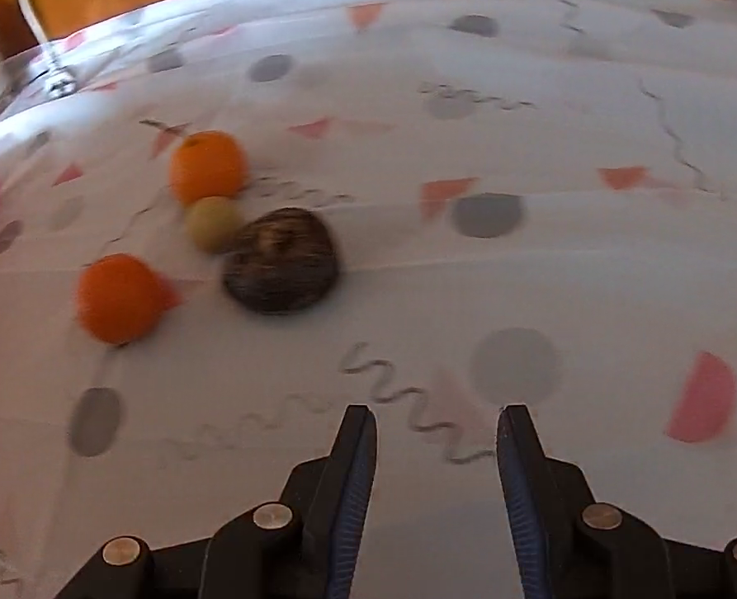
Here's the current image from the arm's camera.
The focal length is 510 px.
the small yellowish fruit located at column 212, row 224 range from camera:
21.4 centimeters
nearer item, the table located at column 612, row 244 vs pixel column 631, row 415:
pixel column 631, row 415
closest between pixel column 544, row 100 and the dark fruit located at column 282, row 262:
the dark fruit located at column 282, row 262
